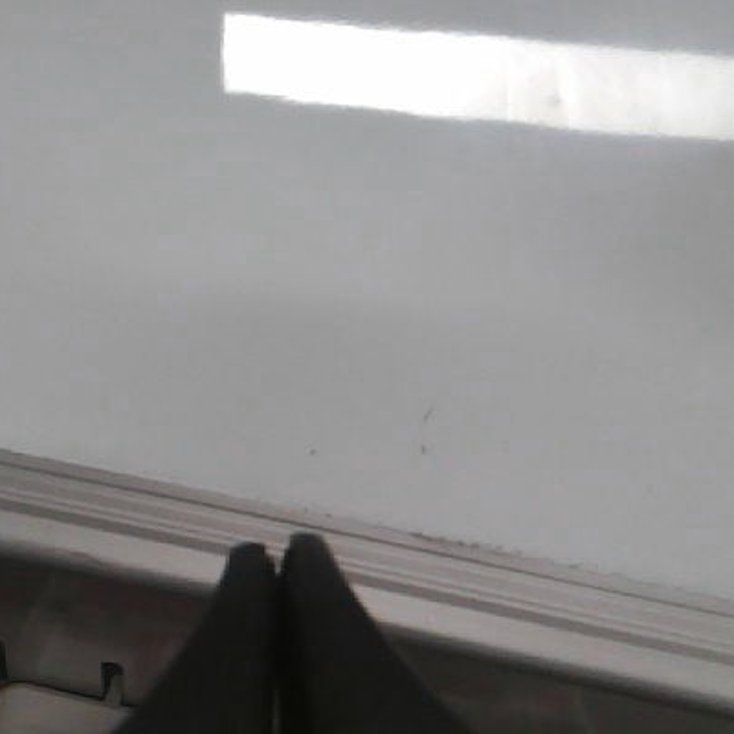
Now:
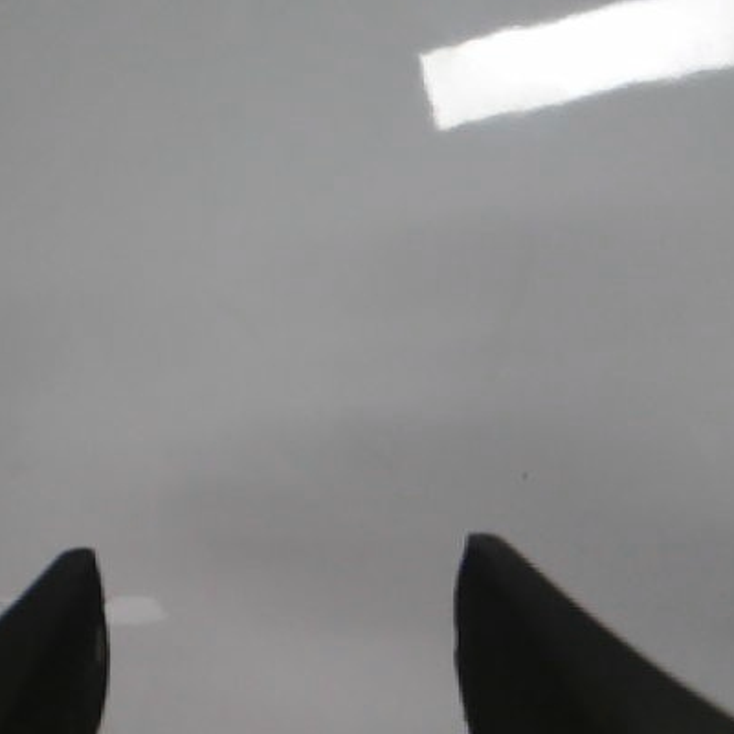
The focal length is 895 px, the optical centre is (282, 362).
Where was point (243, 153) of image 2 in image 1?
out of view
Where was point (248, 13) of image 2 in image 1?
out of view
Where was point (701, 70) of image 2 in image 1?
out of view
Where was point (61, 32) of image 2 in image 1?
out of view
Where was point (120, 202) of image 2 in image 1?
out of view
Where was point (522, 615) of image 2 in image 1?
on the gripper
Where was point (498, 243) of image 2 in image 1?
out of view
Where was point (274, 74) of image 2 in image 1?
out of view
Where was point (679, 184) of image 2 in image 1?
out of view
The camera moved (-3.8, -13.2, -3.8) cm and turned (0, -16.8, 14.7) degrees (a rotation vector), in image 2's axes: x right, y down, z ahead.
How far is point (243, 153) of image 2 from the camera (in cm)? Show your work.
Match in image 1: out of view, so can't triangulate
Depth ≈ 26.4 cm
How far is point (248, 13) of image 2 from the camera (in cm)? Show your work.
Match in image 1: out of view, so can't triangulate
Depth ≈ 26.5 cm
